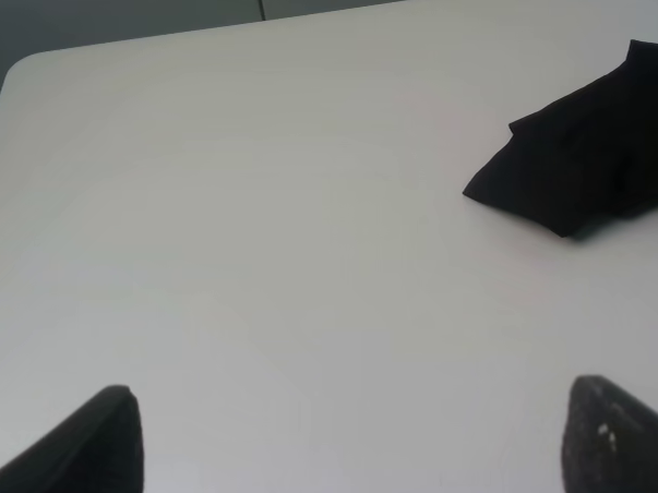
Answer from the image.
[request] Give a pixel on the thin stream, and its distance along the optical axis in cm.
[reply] I don't see the thin stream anywhere in the frame.
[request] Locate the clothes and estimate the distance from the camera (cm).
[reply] (584, 170), 47.4 centimeters
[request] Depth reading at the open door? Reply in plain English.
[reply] I don't see an open door.
